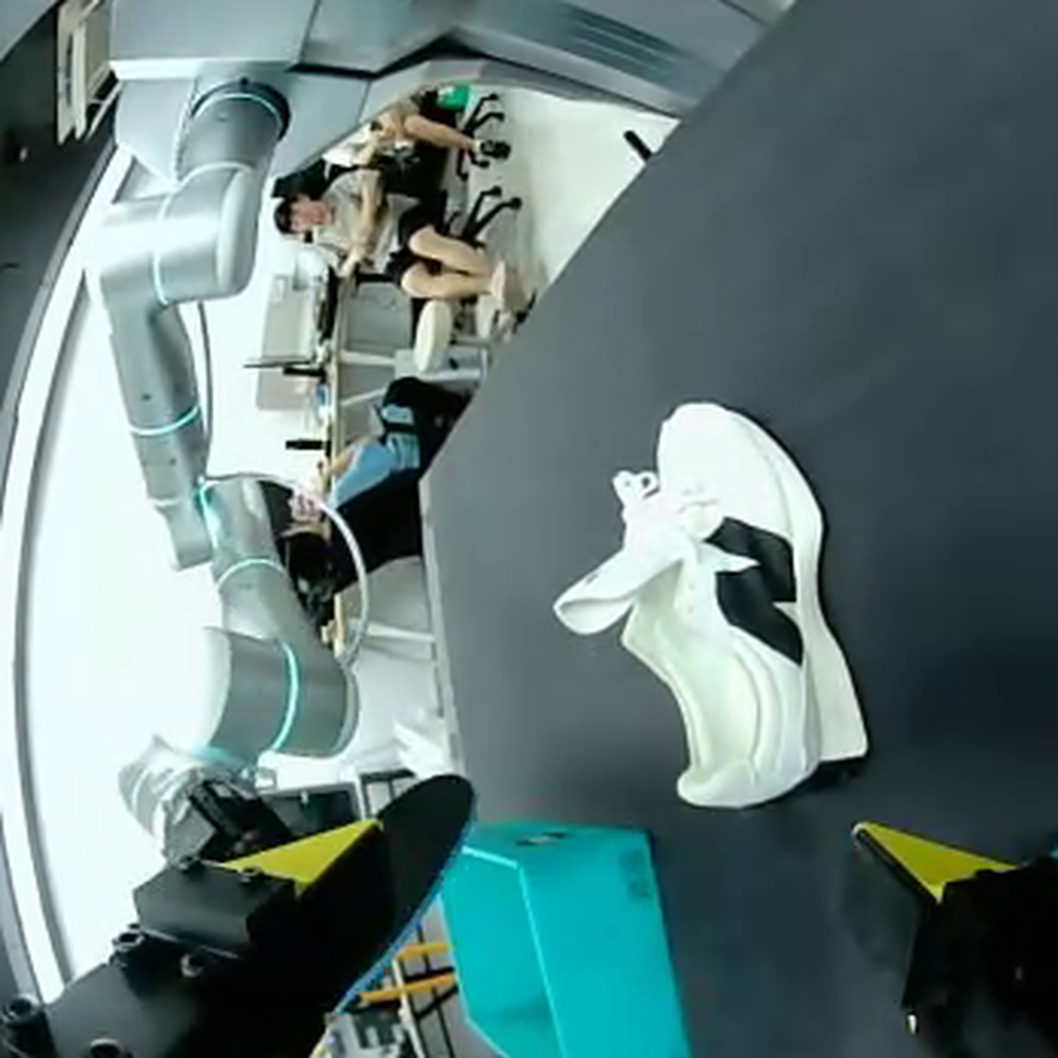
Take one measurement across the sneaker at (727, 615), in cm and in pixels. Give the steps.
Real size ≈ 24.3 cm
Endpoints: (630, 473), (830, 764)
Size in pixels = √((830 - 630)² + (764 - 473)²) = 353 px
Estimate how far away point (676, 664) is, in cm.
42.7
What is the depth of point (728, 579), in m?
0.392
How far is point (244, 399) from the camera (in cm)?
312.9
